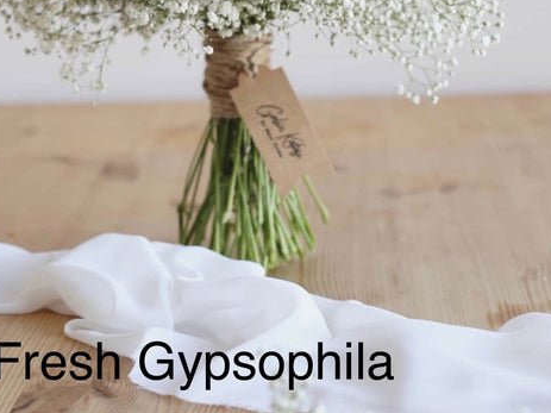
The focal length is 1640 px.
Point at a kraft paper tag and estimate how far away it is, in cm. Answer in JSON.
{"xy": [279, 127], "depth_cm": 86.2}
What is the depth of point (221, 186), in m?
0.886
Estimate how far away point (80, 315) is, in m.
0.834
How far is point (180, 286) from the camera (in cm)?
82.6
